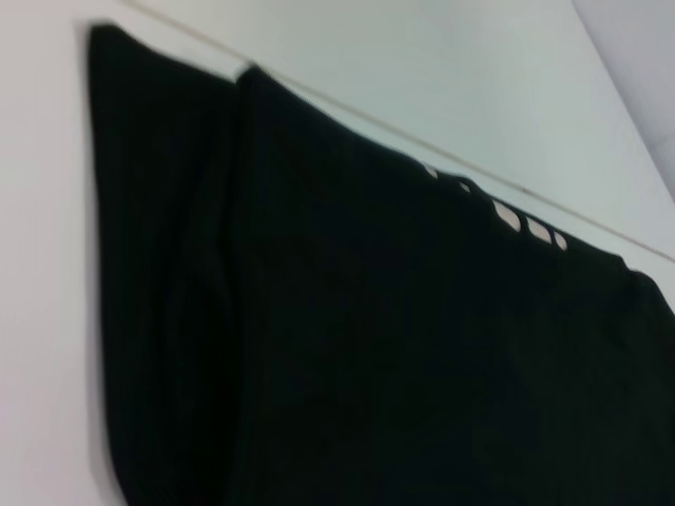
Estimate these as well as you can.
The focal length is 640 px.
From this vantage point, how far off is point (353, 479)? 10.5 in.
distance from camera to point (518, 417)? 14.4 in.
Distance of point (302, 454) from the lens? 10.0 in.
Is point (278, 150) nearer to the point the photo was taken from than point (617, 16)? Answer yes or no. Yes.
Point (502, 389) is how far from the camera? 14.6 in.
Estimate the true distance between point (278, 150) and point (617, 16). 35.7 in.
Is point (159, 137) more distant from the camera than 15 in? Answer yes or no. No.
